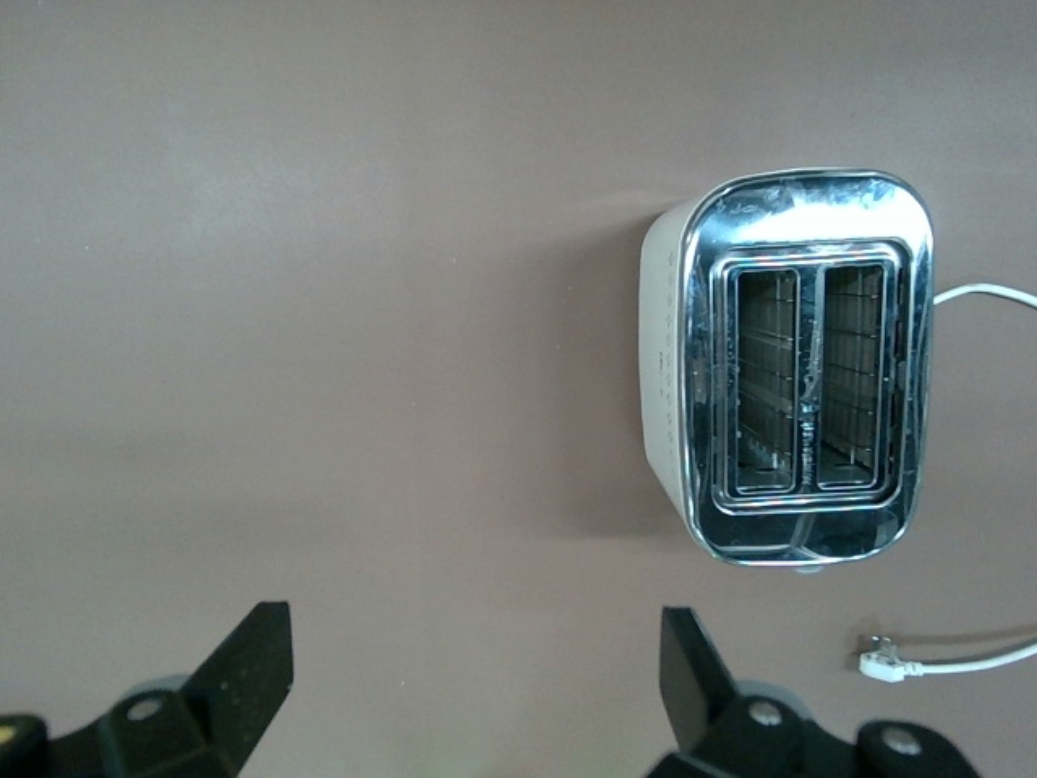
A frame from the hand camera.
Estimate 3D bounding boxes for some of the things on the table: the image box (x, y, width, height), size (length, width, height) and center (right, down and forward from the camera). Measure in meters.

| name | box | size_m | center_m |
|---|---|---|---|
| silver and white toaster | [638, 170, 295, 397] | [0.243, 0.154, 0.181] | [0.175, -0.021, 0.468] |

